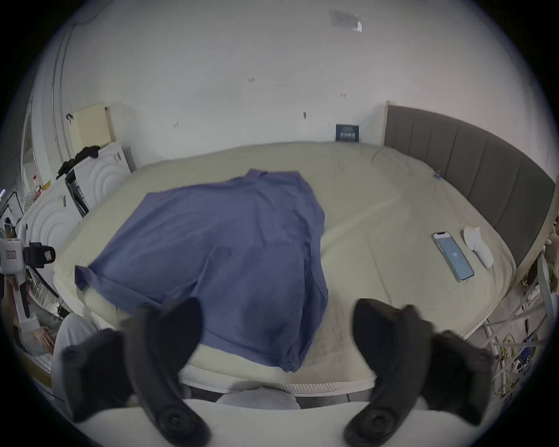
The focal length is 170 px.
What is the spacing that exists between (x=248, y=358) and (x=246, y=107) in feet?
4.056

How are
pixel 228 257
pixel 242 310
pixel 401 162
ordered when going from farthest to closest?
pixel 401 162
pixel 228 257
pixel 242 310

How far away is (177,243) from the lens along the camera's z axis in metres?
0.283

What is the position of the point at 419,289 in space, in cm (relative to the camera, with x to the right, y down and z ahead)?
(24.1, 11.4, 20.4)

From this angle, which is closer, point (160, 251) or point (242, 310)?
point (242, 310)

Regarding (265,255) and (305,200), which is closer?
(265,255)

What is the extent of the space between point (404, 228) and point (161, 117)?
5.309ft

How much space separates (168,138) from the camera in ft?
3.395

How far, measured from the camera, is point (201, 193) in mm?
458

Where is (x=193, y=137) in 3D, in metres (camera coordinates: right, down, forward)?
(-0.660, -0.658, 1.045)

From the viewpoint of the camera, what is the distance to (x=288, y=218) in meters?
0.352

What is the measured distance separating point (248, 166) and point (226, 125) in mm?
618

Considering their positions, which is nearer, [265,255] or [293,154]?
[265,255]

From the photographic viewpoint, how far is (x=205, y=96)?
85.5cm

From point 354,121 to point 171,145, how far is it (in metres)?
1.428

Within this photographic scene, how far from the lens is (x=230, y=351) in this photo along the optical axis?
0.161 m

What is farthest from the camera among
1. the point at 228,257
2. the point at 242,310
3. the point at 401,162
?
the point at 401,162

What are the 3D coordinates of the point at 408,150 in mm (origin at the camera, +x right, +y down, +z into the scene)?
(707, -401, 666)

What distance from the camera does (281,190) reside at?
43.1 cm

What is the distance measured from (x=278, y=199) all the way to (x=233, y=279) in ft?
0.780

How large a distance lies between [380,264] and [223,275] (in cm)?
26.8

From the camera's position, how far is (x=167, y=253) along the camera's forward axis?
0.266 meters

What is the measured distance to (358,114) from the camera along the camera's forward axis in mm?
913
